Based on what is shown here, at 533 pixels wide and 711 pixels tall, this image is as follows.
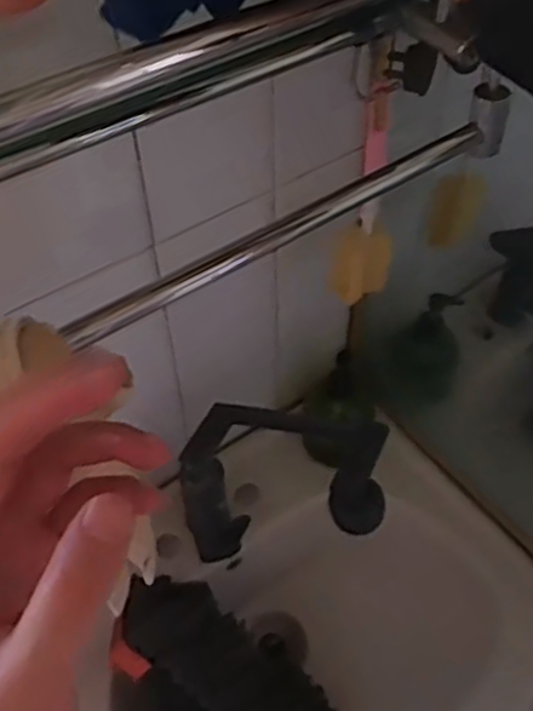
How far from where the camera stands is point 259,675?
0.807m

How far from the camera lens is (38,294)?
2.015 feet

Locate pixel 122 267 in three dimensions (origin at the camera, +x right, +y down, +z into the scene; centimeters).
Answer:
(-12.3, -7.6, 64.5)

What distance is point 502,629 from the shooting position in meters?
0.845

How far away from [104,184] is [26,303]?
115mm

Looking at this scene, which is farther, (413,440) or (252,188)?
(413,440)

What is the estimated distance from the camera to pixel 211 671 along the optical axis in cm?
74.5

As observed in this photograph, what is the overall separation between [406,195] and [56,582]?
655 mm

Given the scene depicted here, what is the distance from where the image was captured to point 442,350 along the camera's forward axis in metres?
0.929

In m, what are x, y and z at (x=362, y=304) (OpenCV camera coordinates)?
(0.111, -0.059, 0.865)

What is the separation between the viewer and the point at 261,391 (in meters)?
0.877

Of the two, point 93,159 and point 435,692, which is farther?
point 435,692

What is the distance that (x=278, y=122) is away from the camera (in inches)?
24.61

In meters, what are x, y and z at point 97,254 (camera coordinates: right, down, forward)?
(-0.141, -0.084, 0.625)

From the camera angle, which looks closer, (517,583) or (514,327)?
(517,583)

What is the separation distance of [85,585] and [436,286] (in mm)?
698

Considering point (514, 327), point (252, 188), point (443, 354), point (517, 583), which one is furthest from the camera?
point (514, 327)

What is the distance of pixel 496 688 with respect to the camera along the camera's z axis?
0.838 metres

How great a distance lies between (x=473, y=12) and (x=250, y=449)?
0.708 meters

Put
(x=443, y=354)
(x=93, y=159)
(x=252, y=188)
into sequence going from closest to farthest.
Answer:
1. (x=93, y=159)
2. (x=252, y=188)
3. (x=443, y=354)

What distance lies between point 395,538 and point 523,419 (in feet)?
1.120

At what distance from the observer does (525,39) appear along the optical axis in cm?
23.4

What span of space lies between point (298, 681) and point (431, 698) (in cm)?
14.7
